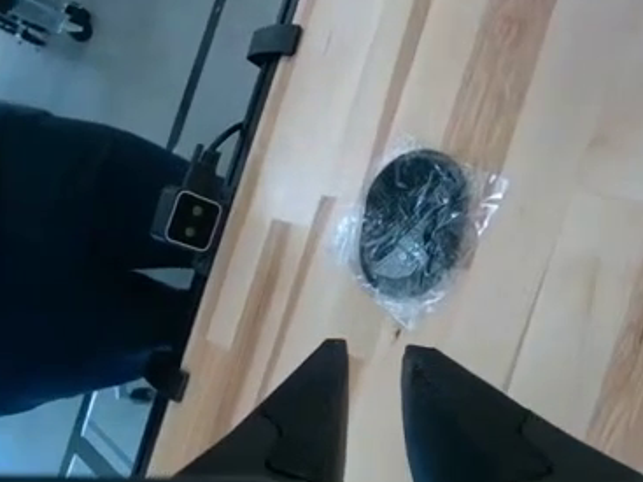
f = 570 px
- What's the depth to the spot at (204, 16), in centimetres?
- ~216.2 cm
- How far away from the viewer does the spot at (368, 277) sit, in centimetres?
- ~37.6 cm
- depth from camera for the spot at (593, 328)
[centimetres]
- ~28.4 cm
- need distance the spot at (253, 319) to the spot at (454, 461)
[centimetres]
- ~37.3 cm
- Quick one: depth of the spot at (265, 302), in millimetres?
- ~435 mm
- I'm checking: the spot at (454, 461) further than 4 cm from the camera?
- yes
